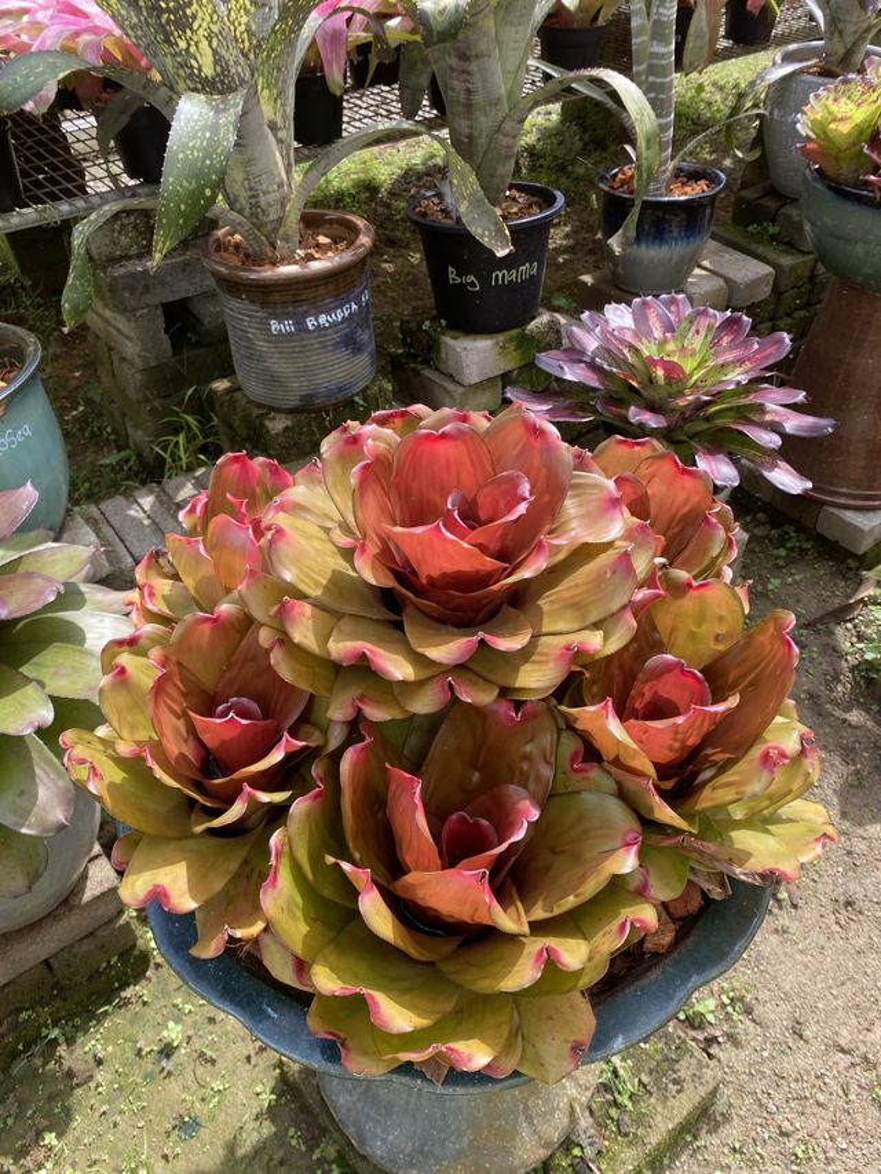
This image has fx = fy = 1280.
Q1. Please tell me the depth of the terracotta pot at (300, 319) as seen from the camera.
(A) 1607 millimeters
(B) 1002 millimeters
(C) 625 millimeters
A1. A

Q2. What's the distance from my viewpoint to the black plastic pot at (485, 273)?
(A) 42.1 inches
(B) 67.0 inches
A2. B

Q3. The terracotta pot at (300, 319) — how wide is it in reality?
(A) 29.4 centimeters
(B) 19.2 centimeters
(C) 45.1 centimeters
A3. B

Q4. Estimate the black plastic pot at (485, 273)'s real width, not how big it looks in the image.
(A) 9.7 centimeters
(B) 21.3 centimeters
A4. B

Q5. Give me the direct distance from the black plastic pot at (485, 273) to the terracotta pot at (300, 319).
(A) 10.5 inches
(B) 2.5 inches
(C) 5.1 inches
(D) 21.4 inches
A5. A

